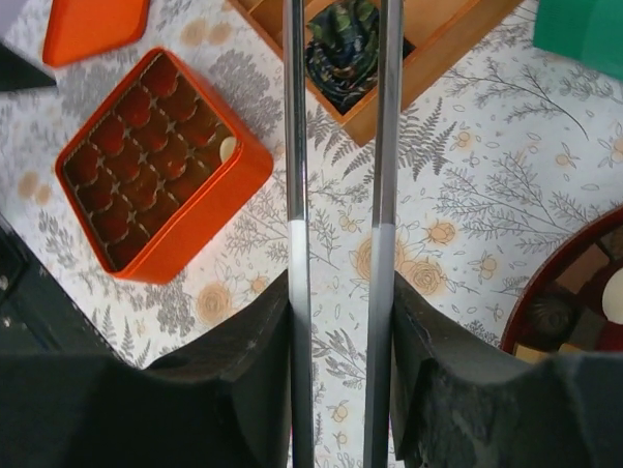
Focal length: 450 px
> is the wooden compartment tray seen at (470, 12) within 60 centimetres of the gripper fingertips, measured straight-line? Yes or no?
Yes
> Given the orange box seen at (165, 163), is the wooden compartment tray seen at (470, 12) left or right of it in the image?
Right
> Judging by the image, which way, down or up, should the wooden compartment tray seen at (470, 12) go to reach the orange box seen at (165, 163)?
Down
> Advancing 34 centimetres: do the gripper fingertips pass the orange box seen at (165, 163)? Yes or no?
Yes
